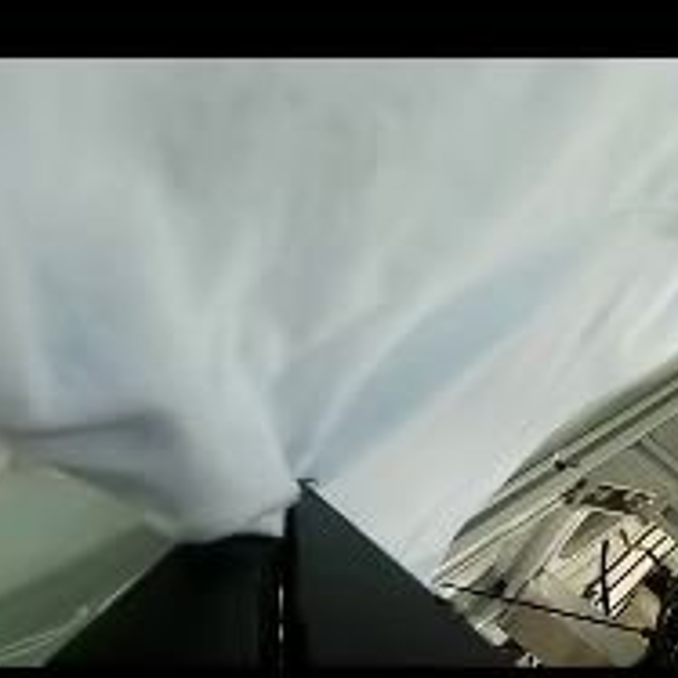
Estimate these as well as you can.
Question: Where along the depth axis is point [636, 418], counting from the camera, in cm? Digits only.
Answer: 38.3

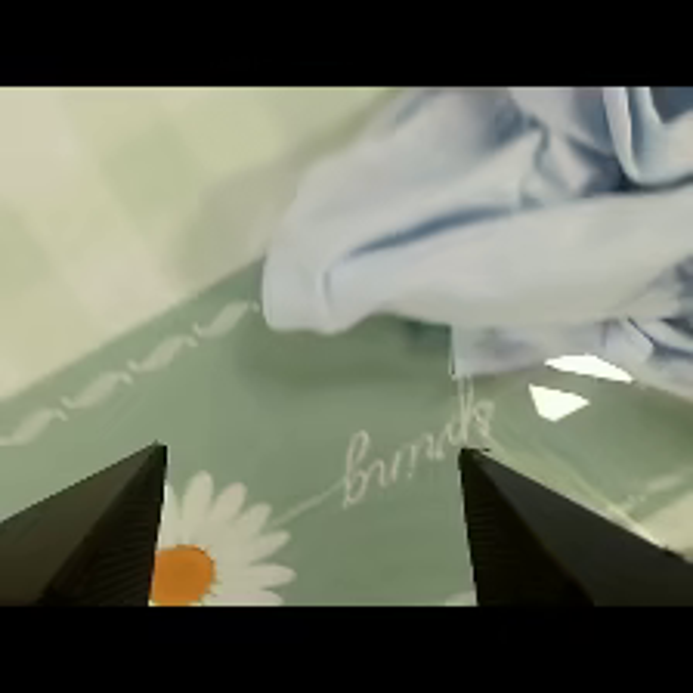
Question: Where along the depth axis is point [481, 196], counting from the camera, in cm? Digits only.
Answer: 37.1

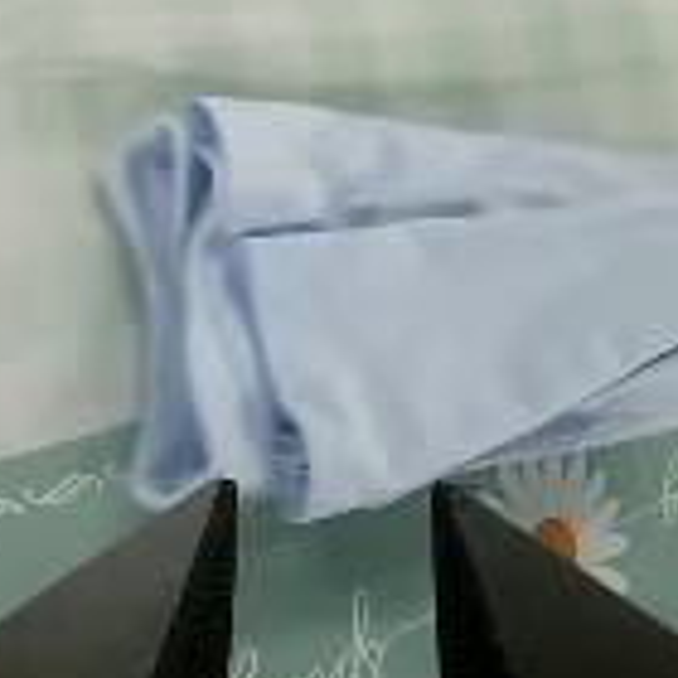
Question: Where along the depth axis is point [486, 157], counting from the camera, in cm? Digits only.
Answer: 62.9

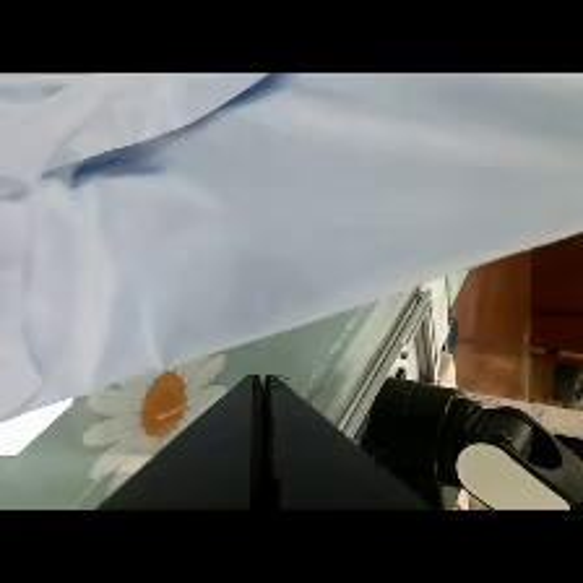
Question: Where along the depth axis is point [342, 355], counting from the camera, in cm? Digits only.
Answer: 58.5

